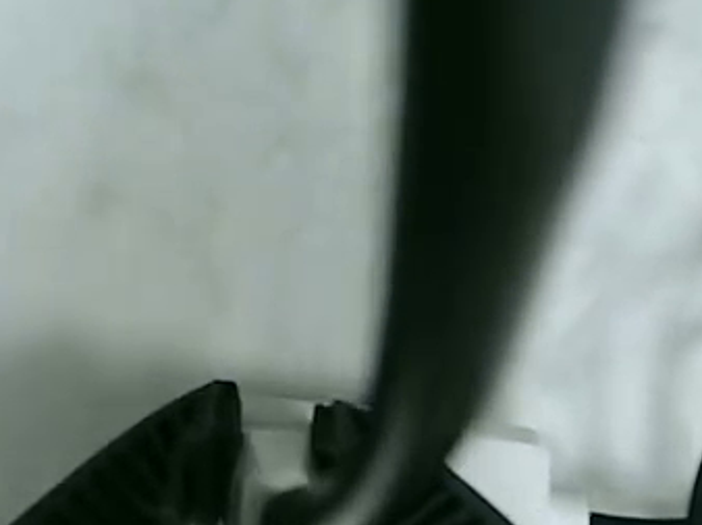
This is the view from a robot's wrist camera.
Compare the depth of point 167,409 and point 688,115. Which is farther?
Point 688,115.

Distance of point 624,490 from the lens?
0.145 m.

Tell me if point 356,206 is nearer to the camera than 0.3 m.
Yes.

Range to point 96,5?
0.143 m.

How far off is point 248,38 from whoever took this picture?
0.144 m.

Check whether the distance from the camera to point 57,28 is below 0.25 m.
Yes.

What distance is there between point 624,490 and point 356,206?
0.059 m.

